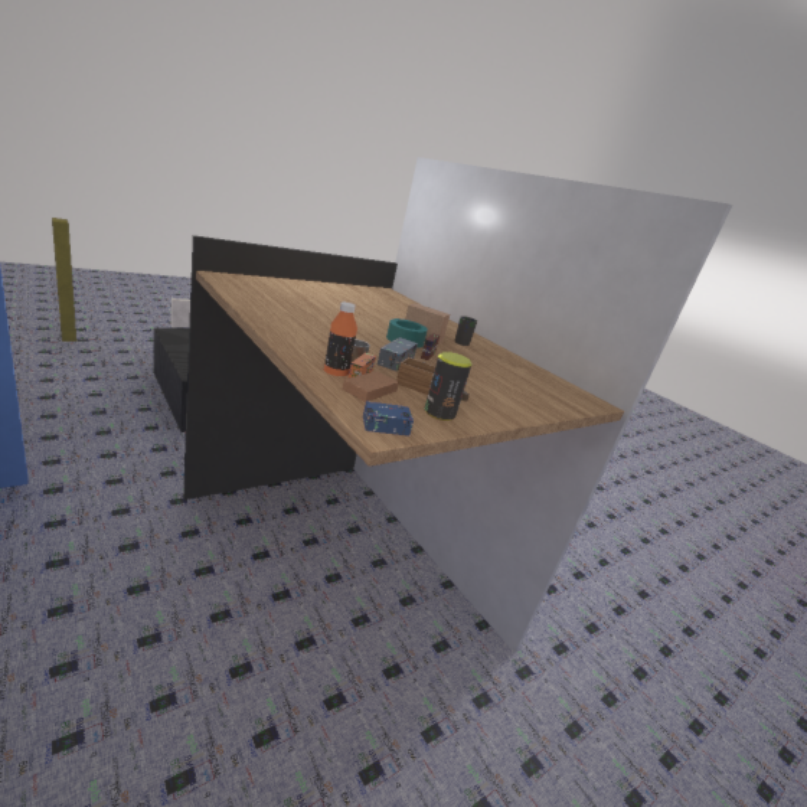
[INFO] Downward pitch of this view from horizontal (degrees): 24°
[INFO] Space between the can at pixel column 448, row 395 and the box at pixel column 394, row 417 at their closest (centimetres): 6.8 cm
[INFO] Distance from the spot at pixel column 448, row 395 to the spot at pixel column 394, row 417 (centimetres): 13.8 cm
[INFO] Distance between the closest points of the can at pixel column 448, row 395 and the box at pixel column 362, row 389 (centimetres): 7.9 cm
